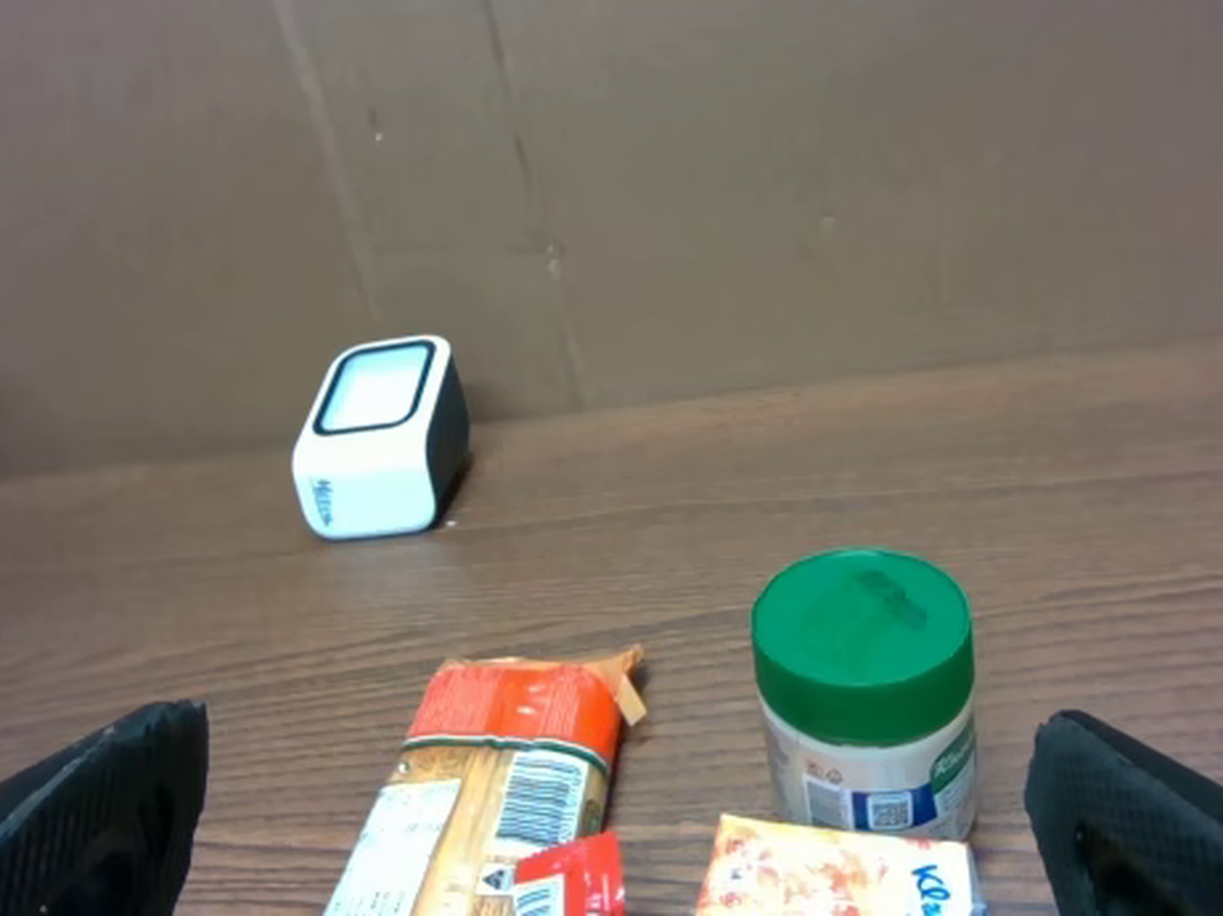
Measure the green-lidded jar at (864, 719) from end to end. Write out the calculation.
Actual size: about 8.5 cm
Endpoints: (860, 549), (868, 829)
Size in the image = sqrt((868 - 860)^2 + (829 - 549)^2) = 280 px
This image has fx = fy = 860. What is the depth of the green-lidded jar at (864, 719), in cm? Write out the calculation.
Depth = focal length * actual size / size in the image = 860 * 8.5 / 280 = 26.1 cm
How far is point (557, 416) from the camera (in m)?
0.66
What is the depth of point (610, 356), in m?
0.64
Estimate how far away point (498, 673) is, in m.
0.35
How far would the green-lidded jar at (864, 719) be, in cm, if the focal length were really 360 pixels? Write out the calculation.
Depth = focal length * actual size / size in the image = 360 * 8.5 / 280 = 10.9 cm
